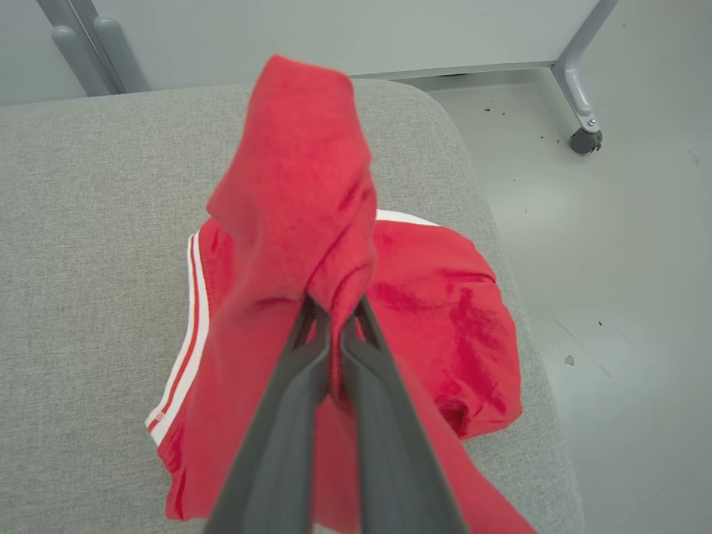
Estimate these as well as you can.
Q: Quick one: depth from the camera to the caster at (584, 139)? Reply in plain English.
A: Depth: 99.9 centimetres.
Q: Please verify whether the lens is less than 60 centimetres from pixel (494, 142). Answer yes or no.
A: No
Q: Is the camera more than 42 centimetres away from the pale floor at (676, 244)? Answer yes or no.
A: Yes
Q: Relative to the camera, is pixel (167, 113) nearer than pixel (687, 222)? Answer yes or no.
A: Yes
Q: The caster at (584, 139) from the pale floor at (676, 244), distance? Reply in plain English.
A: It comes to 33.7 centimetres.
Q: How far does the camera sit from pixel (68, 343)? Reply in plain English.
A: It's 24.0 centimetres away.
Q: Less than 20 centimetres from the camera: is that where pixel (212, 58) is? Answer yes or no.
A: No
